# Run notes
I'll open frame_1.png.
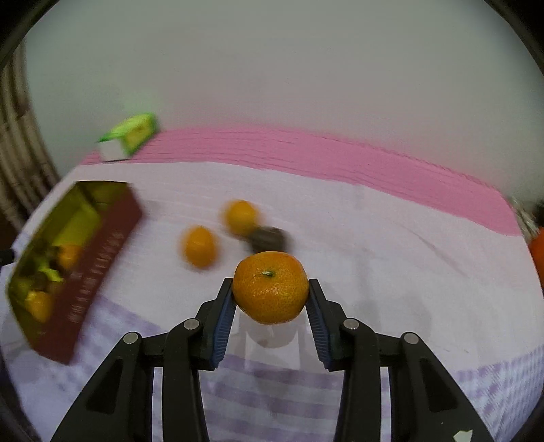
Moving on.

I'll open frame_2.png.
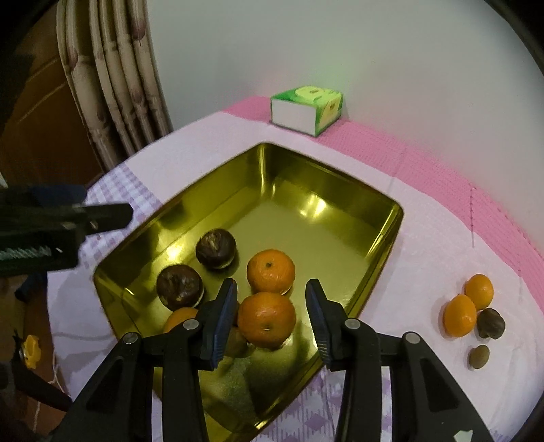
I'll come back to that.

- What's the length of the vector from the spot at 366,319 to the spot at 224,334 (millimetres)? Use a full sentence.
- The spot at 366,319 and the spot at 224,334 are 126 mm apart.
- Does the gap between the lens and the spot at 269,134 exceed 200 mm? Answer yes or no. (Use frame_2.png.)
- yes
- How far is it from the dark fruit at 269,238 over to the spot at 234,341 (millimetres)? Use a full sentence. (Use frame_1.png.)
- Taking depth into account, the dark fruit at 269,238 and the spot at 234,341 are 95 mm apart.
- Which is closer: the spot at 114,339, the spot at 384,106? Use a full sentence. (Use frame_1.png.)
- From the camera's viewpoint, the closer of the spot at 114,339 and the spot at 384,106 is the spot at 114,339.
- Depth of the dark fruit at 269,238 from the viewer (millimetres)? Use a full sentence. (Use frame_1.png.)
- From the lens, the dark fruit at 269,238 is about 187 mm away.
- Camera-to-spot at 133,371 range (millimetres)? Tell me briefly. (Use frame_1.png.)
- The scene depth at the spot at 133,371 is 46 mm.
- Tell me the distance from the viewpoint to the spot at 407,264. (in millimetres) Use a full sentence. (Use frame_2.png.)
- The image puts the spot at 407,264 at a depth of 180 mm.
